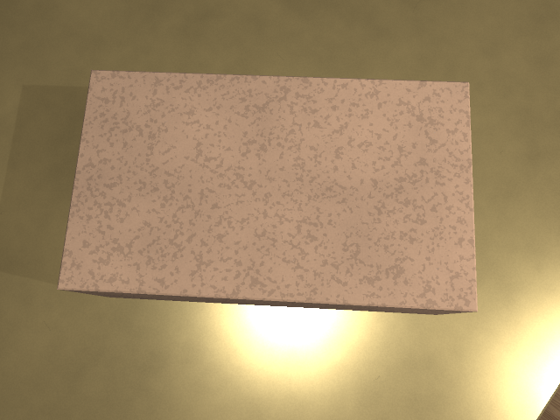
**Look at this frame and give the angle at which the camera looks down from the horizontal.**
77 degrees

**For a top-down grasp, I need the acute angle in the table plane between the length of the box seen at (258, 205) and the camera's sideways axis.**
3 degrees

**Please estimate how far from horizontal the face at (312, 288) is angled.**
0 degrees

